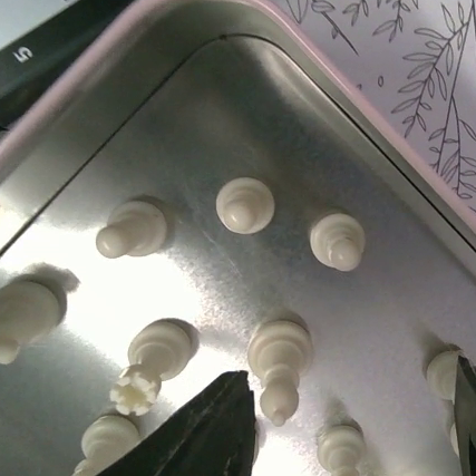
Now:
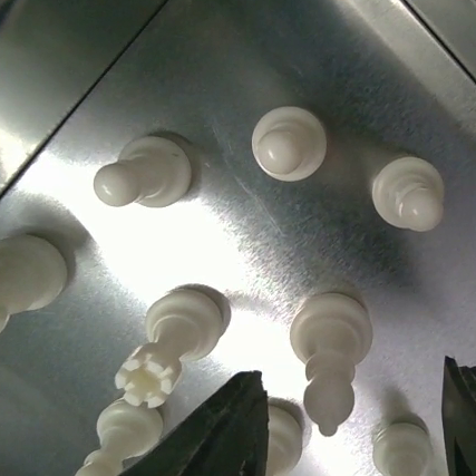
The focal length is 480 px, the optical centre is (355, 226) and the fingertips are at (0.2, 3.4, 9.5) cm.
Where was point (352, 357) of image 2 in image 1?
[298, 370]
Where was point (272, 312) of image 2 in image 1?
[233, 337]
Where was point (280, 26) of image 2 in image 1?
[239, 116]
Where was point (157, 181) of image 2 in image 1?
[142, 236]
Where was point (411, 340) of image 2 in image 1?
[345, 356]
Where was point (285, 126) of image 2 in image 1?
[243, 192]
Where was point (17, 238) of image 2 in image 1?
[18, 284]
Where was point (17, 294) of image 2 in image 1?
[22, 330]
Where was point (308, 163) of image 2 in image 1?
[260, 220]
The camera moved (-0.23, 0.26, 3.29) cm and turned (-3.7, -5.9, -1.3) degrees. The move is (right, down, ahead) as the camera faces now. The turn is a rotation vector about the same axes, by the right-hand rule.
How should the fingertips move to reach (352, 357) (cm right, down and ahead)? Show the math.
In image 1: (298, 370)
Lens distortion: small
With the camera's turn undone = (298, 370) rotated by (3.7, 5.9, 1.3) degrees = (345, 335)
Parallax in y = 335 - 357 = -22 px
Pixels from centre = 335 - 226 = 109 px
Depth = (focal length * move down - pixels from centre * move ahead) / parallax = (480 * 0.26 - 109 * 3.29) / (-22) = (124.8 - 358.61) / (-22) = -233.81 / (-22) = 10.6 cm
Right of the camera = (x - centre x) * depth / focal length = (352 - 355) * 10.6 / 480 = -0.1 cm
Down from the camera = (y - centre y) * depth / focal length = (357 - 226) * 10.6 / 480 = 2.9 cm
From the fingertips = (right, down, depth) - fingertips = (-0.1, 2.9, 10.6) - (0.2, 3.4, 9.5) = (-0.3, -0.5, 1.1) cm
Is that point where the fingertips would close? maybe
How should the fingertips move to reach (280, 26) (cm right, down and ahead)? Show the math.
In image 1: (239, 116)
Lens distortion: small
With the camera's turn undone = (239, 116) rotated by (3.7, 5.9, 1.3) degrees = (292, 83)
Parallax in y = 83 - 26 = 57 px
Pixels from centre = 83 - 226 = -143 px
Depth = (focal length * move down - pixels from centre * move ahead) / parallax = (480 * 0.26 - (-143) * 3.29) / 57 = (124.8 - (-470.47)) / 57 = 595.27 / 57 = 10.4 cm
Right of the camera = (x - centre x) * depth / focal length = (280 - 355) * 10.4 / 480 = -1.6 cm
Down from the camera = (y - centre y) * depth / focal length = (26 - 226) * 10.4 / 480 = -4.3 cm
From the fingertips = (right, down, depth) - fingertips = (-1.6, -4.3, 10.4) - (0.2, 3.4, 9.5) = (-1.8, -7.7, 0.9) cm
Is that point where the fingertips would close? no
